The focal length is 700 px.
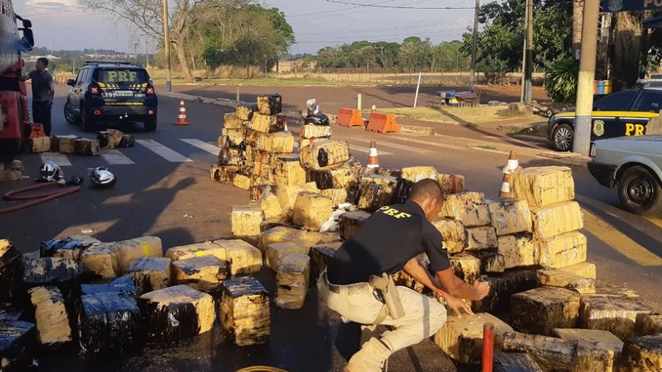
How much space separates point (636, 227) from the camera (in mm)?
9315

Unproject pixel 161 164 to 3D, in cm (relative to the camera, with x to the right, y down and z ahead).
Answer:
(-342, -43, 1413)

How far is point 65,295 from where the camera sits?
5631 mm

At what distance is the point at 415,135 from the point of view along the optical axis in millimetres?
20739

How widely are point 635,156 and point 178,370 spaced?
7.47 metres

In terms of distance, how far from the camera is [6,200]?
10.5 m

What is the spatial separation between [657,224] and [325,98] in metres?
29.8

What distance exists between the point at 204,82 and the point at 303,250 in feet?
173

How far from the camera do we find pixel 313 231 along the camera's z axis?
7.55 meters

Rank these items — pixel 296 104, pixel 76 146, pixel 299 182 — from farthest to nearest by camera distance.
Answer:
1. pixel 296 104
2. pixel 76 146
3. pixel 299 182

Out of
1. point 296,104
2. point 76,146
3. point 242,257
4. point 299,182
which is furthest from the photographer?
point 296,104

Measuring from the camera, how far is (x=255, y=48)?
2674 inches

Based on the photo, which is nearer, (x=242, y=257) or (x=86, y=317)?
(x=86, y=317)

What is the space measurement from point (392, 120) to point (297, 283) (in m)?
15.4

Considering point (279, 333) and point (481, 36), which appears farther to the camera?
point (481, 36)

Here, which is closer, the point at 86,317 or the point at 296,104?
the point at 86,317

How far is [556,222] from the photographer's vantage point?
6853mm

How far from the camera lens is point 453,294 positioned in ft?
14.8

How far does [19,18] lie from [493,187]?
10966 mm

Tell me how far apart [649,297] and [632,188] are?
12.6 ft

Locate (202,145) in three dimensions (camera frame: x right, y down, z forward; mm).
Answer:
(-3141, -979, 17116)

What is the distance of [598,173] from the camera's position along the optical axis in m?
10.5

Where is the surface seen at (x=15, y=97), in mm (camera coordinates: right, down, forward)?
(-5980, -1682, 13188)
